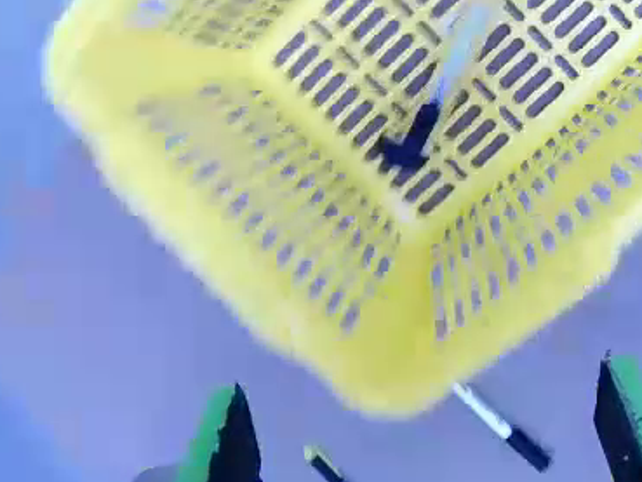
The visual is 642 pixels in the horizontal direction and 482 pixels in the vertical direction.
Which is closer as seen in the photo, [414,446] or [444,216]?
[444,216]

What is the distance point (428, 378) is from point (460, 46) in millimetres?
235

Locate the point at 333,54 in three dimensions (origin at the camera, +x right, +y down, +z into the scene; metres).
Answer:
(0.007, -0.132, 0.436)

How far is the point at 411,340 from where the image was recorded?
0.33 metres

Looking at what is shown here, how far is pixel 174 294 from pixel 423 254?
0.22 metres

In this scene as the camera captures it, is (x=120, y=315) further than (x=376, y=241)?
Yes

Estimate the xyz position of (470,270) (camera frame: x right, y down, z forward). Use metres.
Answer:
(0.082, 0.017, 0.341)

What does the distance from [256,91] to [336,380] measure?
0.737 feet

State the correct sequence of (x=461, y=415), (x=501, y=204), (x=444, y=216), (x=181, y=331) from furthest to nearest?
(x=181, y=331), (x=461, y=415), (x=444, y=216), (x=501, y=204)

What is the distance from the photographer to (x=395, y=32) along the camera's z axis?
0.42 m

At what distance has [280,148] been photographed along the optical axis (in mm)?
403

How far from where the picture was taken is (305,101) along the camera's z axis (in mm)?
449

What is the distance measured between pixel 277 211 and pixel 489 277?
0.12 meters

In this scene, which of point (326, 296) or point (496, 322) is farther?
point (326, 296)

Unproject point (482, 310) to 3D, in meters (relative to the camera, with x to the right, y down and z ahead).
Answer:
(0.076, 0.033, 0.289)

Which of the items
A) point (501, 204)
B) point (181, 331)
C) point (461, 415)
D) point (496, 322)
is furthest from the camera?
point (181, 331)

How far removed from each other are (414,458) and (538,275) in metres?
0.30

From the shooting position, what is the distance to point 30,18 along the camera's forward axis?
1.672ft

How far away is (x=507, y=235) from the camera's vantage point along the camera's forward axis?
0.33m

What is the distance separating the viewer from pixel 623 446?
10.4 cm

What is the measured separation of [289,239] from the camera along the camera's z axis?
34.1cm

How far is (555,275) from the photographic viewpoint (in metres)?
0.26

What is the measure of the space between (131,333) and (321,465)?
0.669 ft
